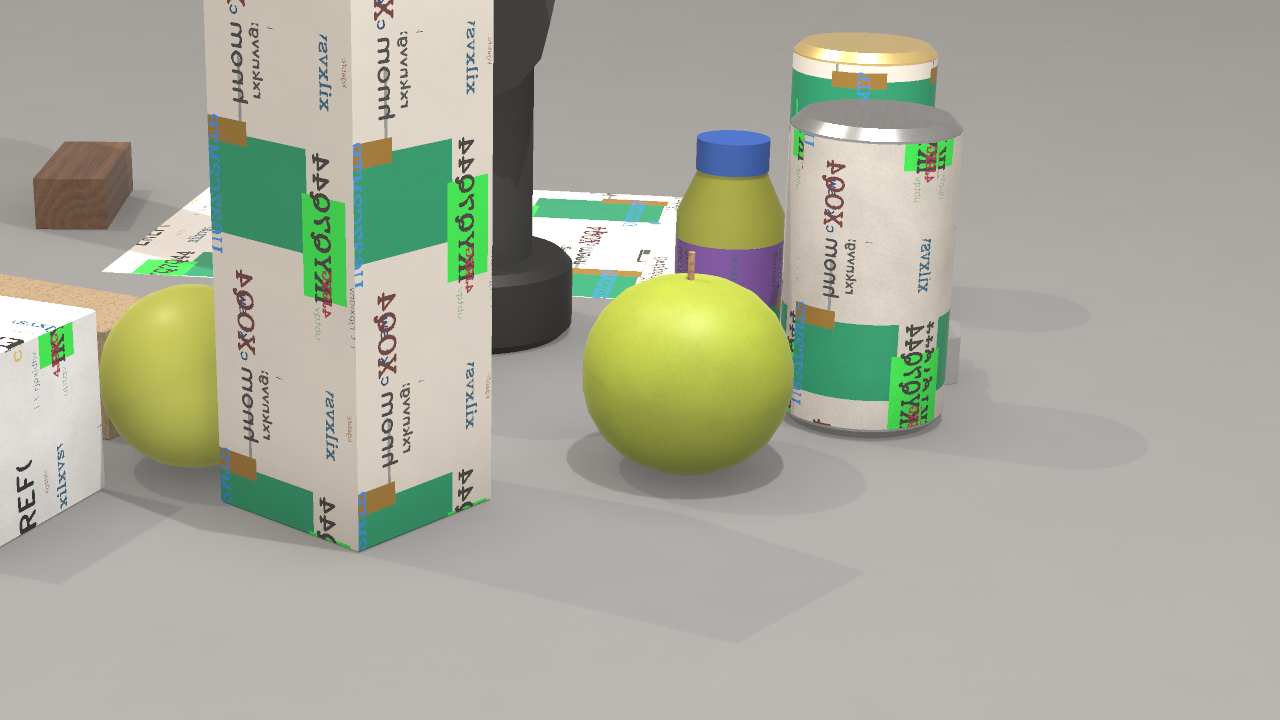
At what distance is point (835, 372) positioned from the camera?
82.5cm

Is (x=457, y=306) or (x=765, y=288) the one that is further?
(x=765, y=288)

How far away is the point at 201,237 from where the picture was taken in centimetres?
109.5

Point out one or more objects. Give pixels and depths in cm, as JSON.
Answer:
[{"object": "block", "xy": [83, 185], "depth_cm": 109.8}]

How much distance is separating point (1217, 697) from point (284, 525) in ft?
1.025

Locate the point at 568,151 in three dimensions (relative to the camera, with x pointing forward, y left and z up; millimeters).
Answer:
(1313, 44, 127)

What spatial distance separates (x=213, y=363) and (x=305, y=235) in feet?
0.264

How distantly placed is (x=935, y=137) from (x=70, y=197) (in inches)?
19.69

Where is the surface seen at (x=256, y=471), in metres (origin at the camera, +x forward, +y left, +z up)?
(0.737, 0.132, -0.038)

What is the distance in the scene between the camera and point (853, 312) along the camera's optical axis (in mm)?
815

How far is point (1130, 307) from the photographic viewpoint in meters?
1.019

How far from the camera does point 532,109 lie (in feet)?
3.043

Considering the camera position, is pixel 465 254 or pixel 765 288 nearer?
pixel 465 254

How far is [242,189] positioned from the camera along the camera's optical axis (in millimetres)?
708

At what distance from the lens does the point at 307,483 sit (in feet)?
2.367

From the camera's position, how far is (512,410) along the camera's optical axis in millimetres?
854

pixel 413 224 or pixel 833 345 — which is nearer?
pixel 413 224

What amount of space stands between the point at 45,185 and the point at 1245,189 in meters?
0.681
